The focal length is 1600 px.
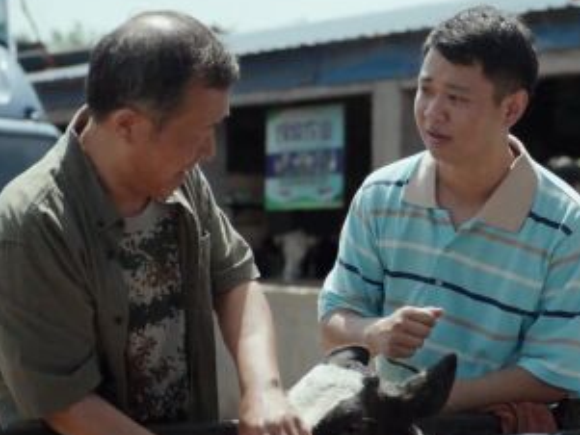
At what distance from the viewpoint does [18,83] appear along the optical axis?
12.8 meters

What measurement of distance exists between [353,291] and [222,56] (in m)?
0.74

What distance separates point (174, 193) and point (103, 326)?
30cm

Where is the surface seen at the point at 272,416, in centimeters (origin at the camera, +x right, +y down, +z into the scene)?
(-3, 34, 270)

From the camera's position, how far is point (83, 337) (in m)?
2.66

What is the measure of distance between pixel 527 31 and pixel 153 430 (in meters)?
1.10

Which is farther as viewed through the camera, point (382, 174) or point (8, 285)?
point (382, 174)

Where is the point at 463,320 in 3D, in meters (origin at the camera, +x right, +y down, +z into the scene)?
(0.35, 0.21, 3.17)

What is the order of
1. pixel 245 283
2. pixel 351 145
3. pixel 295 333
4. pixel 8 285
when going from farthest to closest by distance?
pixel 351 145
pixel 295 333
pixel 245 283
pixel 8 285

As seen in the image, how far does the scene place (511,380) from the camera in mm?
3057

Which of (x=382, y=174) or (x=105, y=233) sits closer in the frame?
(x=105, y=233)

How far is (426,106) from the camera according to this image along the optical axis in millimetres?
3159

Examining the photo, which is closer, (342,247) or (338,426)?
(338,426)

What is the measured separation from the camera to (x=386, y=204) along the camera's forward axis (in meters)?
3.28

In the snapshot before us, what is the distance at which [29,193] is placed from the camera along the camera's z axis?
268cm

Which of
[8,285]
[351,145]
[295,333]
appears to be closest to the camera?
[8,285]

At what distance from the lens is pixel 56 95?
2128 centimetres

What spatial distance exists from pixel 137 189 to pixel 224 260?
353 millimetres

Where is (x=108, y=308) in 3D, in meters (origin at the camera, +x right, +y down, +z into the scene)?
(-0.31, 0.16, 2.75)

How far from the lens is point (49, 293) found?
2.62 m

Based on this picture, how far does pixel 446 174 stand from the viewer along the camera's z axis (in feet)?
10.5

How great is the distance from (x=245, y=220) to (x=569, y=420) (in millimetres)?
18504

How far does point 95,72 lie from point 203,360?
618mm
